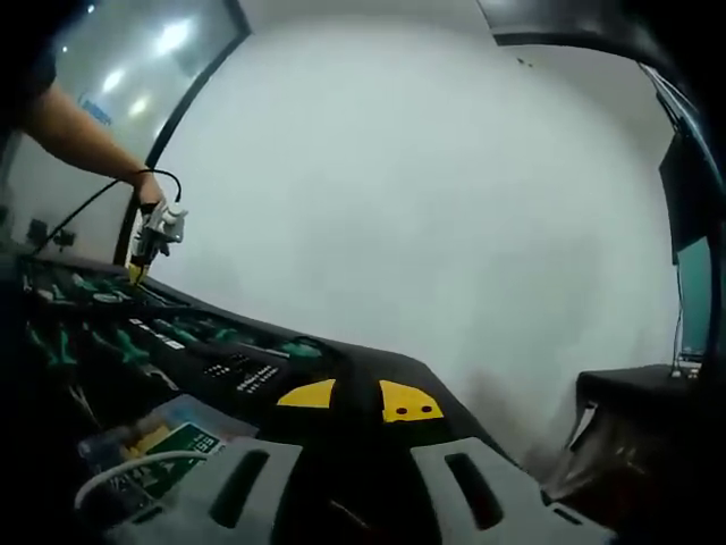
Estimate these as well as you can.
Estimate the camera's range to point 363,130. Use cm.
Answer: 67.9 cm
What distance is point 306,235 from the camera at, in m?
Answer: 0.653 m
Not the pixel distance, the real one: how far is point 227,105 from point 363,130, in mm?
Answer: 647 mm
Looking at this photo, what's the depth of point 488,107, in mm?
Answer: 672 mm
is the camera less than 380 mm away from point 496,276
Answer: no
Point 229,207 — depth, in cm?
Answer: 67.6 cm
